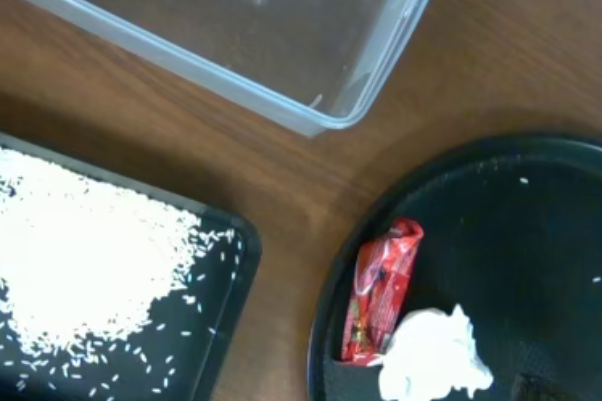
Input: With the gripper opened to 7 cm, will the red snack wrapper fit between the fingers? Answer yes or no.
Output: Yes.
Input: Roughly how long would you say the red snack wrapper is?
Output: 11.1 cm.
